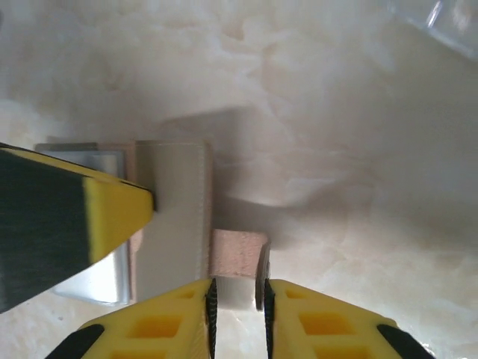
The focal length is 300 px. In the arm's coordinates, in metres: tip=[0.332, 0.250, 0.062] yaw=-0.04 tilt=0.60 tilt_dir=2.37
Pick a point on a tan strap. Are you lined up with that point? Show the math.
Tan strap: pixel (237, 255)
Spot straight below the gripper: (289, 250)
Offset right in the picture ≈ -0.022 m
Offset up in the picture ≈ -0.002 m
Picture right, in the arm's axes = (cos(yaw), sin(yaw)) = (cos(-0.04), sin(-0.04)) = (0.999, -0.040)
Picture up, in the arm's axes = (-sin(yaw), cos(yaw)) = (0.040, 0.999)
Move = offset right · picture right + offset up · picture up = -0.022 · (0.999, -0.040) + (-0.002) · (0.040, 0.999) = (-0.022, -0.001) m
Target = tip + move = (0.332, 0.250) + (-0.022, -0.001) = (0.310, 0.249) m
Length of the move = √((-0.022)² + (-0.001)²) = 0.022 m
Lined up (within 0.02 m)? 0.022 ≥ 0.02, so no
